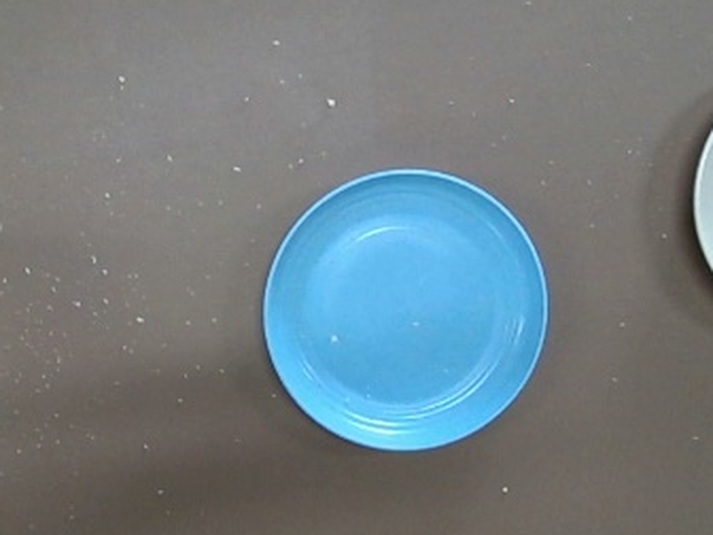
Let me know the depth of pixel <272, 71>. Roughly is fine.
About 576 millimetres.

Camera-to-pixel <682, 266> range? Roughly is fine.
About 637 millimetres.

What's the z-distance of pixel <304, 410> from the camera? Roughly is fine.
About 601 millimetres.

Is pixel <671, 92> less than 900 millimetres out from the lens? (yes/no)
Yes.

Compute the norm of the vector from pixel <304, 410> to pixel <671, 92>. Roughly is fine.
About 348 millimetres.

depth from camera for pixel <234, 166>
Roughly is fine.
About 578 millimetres.

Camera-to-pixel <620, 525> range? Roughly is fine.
About 648 millimetres.

